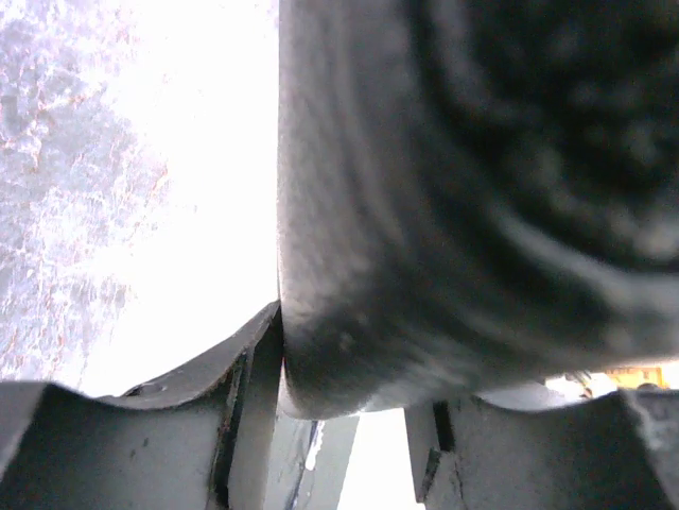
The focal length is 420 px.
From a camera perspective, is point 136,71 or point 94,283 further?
point 136,71

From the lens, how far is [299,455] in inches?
14.63

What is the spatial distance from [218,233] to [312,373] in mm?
270

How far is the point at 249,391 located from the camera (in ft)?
0.30

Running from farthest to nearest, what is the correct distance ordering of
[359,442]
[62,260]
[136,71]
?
[359,442] > [136,71] > [62,260]

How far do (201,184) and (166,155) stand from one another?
3.6 cm

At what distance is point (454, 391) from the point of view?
0.07 m

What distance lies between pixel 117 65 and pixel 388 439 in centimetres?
44.0

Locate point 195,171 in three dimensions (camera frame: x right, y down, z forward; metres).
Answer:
(-0.129, -0.073, 0.358)

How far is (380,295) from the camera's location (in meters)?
0.07

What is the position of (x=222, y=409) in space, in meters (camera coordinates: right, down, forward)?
(-0.022, 0.027, 0.074)

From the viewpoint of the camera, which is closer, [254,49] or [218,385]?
[218,385]

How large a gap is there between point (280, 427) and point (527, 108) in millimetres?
369

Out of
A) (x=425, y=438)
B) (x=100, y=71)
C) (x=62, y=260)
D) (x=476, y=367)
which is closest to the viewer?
(x=476, y=367)

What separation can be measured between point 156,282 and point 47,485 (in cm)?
30.2

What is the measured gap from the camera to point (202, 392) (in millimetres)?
69

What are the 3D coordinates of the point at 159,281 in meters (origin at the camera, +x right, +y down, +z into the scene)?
(-0.142, 0.019, 0.317)

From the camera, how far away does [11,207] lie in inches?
10.22

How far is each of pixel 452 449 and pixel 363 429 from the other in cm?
38.6

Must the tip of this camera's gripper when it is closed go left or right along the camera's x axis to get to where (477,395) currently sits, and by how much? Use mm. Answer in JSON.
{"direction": "right", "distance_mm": 23}

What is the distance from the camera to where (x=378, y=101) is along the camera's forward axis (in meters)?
0.05

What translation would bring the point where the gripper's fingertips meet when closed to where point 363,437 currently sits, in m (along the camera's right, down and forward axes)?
(0.020, 0.169, 0.281)

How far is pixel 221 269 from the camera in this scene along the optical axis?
0.36m

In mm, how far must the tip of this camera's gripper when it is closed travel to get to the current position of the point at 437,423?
69

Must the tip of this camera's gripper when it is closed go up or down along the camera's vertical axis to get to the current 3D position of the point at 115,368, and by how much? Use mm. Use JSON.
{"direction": "down", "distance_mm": 58}

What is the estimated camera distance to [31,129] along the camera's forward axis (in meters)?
0.28

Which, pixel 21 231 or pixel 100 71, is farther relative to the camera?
pixel 100 71
